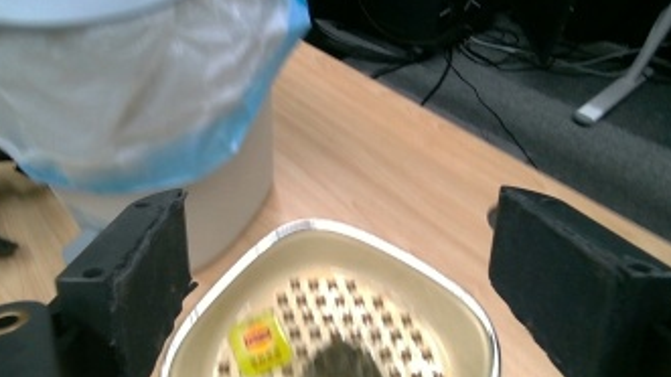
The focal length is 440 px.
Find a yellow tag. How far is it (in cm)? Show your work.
Location: (258, 339)
Endpoints: (249, 318), (269, 369)
Span in pixels = sqrt((269 - 249)^2 + (369 - 318)^2) = 55 px
True span ≈ 2.9 cm
Distance = focal length * true span / span in pixels = 440 * 2.9 / 55 = 23.2 cm
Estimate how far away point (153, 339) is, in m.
0.078
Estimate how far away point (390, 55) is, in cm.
180.5
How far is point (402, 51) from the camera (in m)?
1.827
